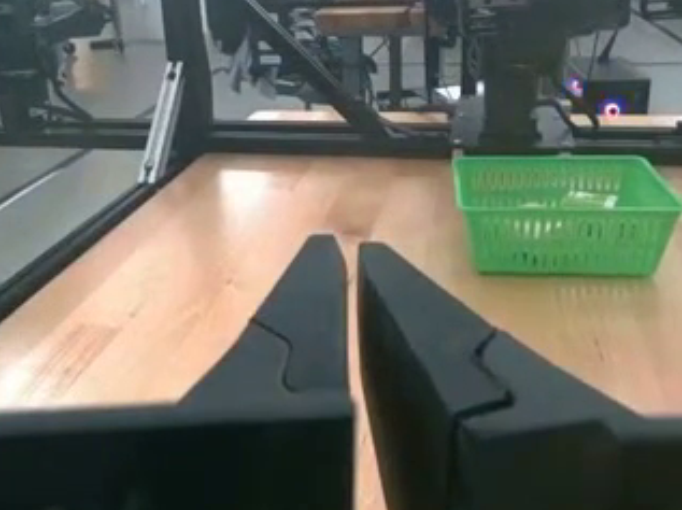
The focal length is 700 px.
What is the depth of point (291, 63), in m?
0.77
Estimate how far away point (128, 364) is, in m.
0.43
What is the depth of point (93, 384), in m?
0.41
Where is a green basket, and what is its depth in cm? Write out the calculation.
Pixel: (569, 214)
Edge pixels: (465, 216), (678, 216)
Size in the image = 678 − 465 = 213 px
Actual size ≈ 14.0 cm
Depth = focal length × actual size / size in the image = 700 × 14.0 / 213 = 46.0 cm
